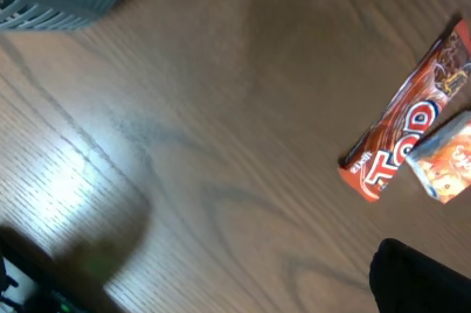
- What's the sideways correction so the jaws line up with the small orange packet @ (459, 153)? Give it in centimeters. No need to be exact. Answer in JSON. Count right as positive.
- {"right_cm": 24}
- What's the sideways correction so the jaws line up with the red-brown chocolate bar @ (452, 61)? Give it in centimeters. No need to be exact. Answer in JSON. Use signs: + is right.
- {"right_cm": 24}
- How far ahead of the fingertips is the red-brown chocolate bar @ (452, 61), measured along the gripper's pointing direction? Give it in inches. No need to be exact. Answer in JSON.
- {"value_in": 10}
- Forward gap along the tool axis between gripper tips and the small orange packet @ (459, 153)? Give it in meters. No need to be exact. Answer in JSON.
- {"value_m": 0.22}
